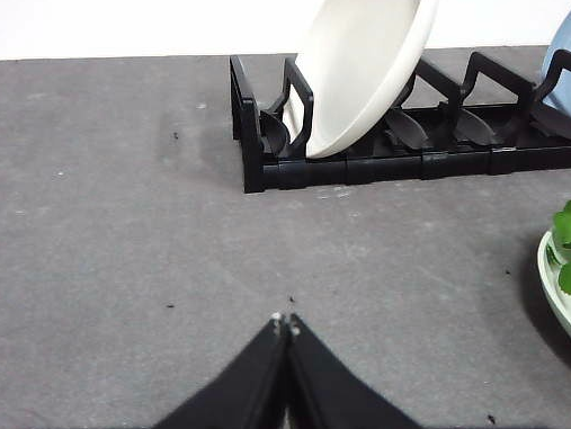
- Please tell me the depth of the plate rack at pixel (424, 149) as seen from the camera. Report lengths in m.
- Close to 0.446 meters.
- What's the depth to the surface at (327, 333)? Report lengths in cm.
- 28.9 centimeters.
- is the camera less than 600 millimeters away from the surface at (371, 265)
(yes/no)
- yes
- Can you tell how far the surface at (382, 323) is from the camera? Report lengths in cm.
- 29.7 centimeters, roughly.
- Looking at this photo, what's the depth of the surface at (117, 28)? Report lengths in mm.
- 701 millimeters, roughly.
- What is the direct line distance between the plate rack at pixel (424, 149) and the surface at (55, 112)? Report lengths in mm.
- About 378 millimeters.
